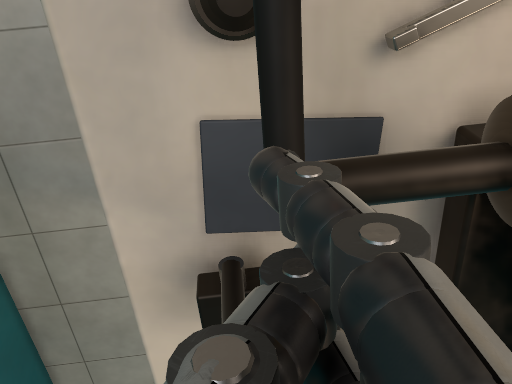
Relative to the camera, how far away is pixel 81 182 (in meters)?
1.286

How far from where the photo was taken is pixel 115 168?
428 mm

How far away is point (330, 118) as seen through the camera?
0.417 meters

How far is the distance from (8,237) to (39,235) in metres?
0.095

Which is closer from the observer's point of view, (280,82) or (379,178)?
(280,82)

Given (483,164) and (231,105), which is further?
(231,105)

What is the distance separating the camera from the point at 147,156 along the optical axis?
42.5 cm

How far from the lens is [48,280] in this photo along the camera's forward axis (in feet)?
4.766

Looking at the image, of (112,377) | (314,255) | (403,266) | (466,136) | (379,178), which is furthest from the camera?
(112,377)

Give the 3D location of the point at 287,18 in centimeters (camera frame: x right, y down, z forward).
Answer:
(1.7, -9.6, 23.8)

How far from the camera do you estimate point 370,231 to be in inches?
3.06

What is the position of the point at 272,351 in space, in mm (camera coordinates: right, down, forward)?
(3, 30, 82)

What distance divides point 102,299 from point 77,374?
41.1 centimetres

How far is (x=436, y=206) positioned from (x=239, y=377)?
456 millimetres

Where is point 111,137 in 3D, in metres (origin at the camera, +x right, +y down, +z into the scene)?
(-0.138, -0.052, 0.412)

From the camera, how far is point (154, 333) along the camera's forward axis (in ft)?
1.779

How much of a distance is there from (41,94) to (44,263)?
0.576 m

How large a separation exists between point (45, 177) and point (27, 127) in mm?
157

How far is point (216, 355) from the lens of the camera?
81mm

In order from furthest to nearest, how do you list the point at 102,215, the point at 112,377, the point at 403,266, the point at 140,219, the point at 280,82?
the point at 112,377
the point at 102,215
the point at 140,219
the point at 280,82
the point at 403,266

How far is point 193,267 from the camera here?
496 mm

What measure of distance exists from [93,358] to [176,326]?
4.313ft

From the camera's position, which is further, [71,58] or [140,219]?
[140,219]
